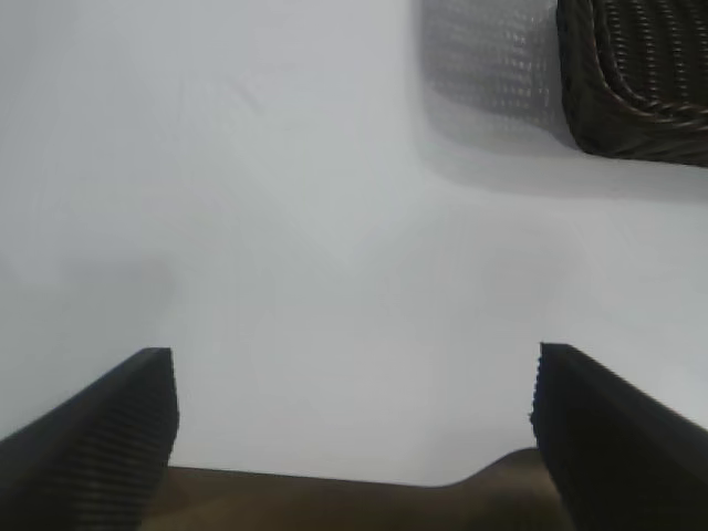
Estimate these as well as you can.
the spot at pixel 585,283 z-depth: 34.4 centimetres
the spot at pixel 116,211 depth (from camera): 34.2 centimetres
farther from camera (the spot at pixel 647,357 vs the spot at pixel 540,435): the spot at pixel 647,357
the spot at pixel 471,189 depth from viewpoint: 36.3 centimetres
the spot at pixel 133,117 distance from lens: 36.6 centimetres
camera range to the spot at pixel 283,114: 37.4 centimetres
